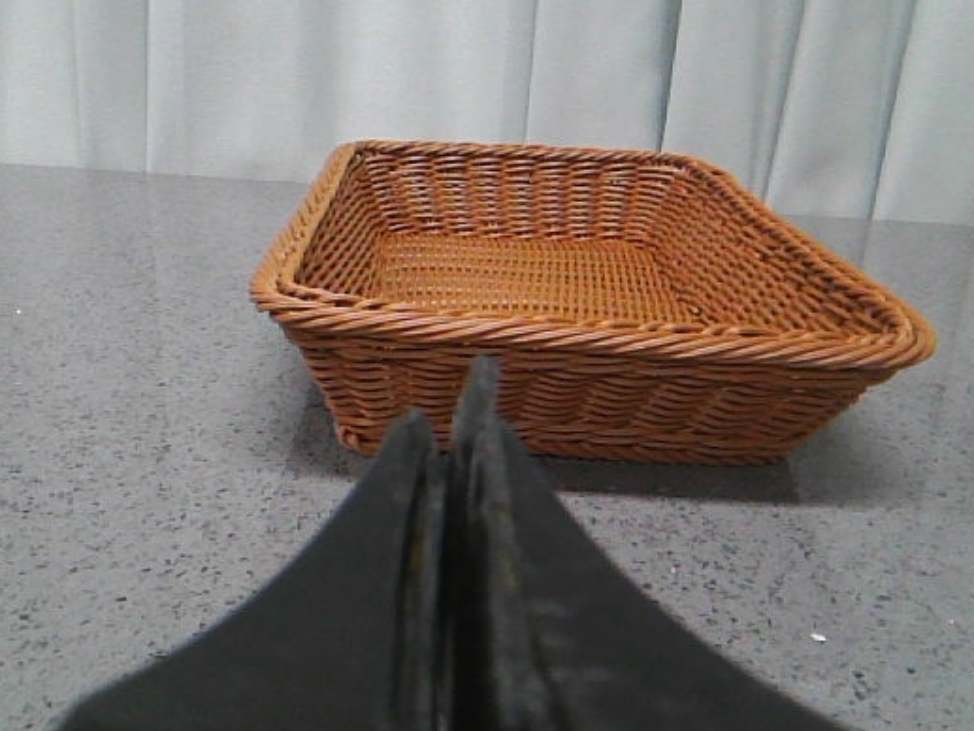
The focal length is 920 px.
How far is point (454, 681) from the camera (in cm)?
8.9
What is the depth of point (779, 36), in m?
0.76
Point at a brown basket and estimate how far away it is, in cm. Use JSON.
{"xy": [656, 345], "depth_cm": 30.0}
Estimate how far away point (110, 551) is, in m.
0.28
